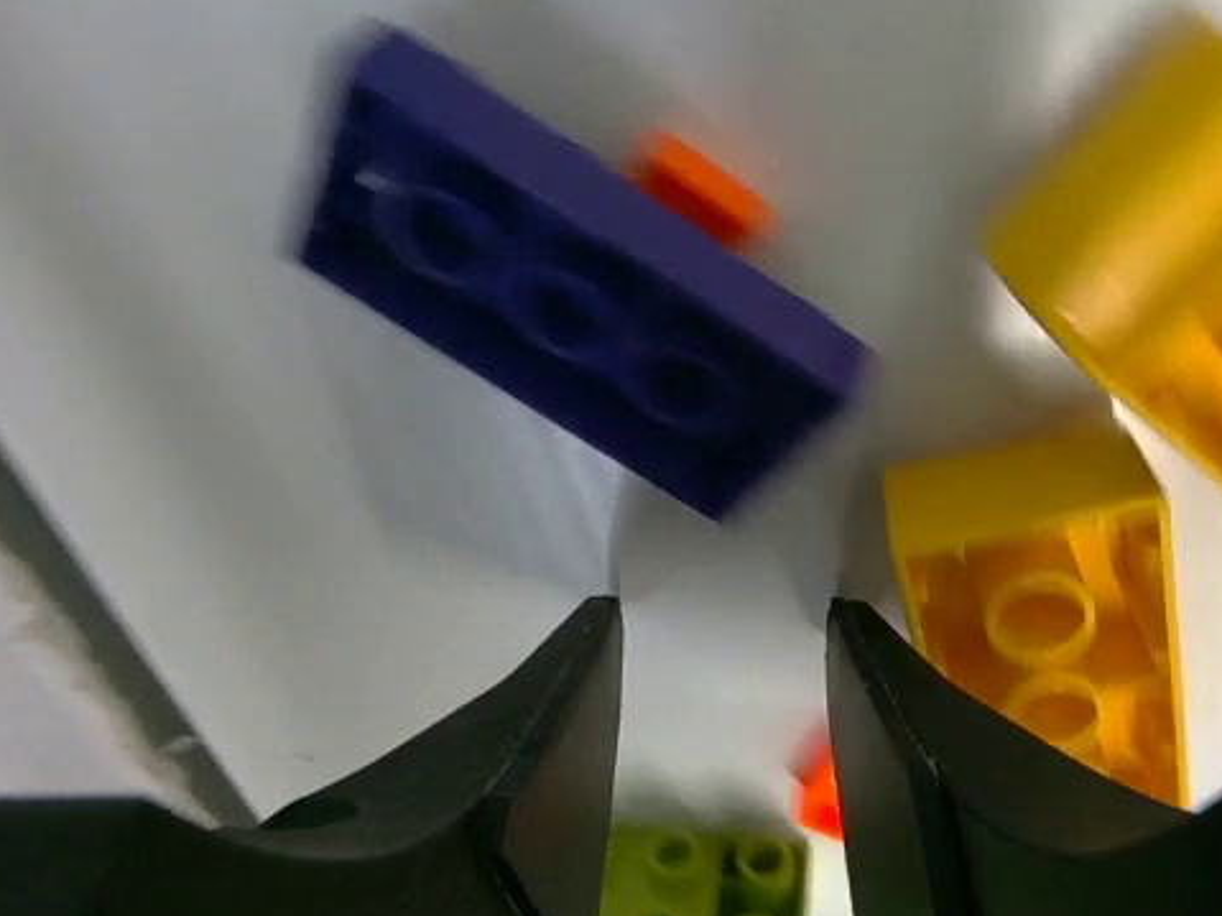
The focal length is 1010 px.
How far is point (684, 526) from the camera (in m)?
0.145
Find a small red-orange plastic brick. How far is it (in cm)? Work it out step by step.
Position in the image: (674, 172)
Edge pixels: (643, 150), (759, 233)
Apparent size = √((759 − 643)² + (233 − 150)²) = 143 px
Actual size ≈ 1.7 cm
Distance = focal length × actual size ÷ apparent size = 1010 × 1.7 ÷ 143 = 12.0 cm
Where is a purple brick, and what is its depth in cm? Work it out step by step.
Position in the image: (470, 223)
Edge pixels: (334, 134), (797, 442)
Apparent size = √((797 − 334)² + (442 − 134)²) = 556 px
Actual size ≈ 6.1 cm
Distance = focal length × actual size ÷ apparent size = 1010 × 6.1 ÷ 556 = 11.1 cm
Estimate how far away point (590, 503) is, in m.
0.145
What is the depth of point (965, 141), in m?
0.114
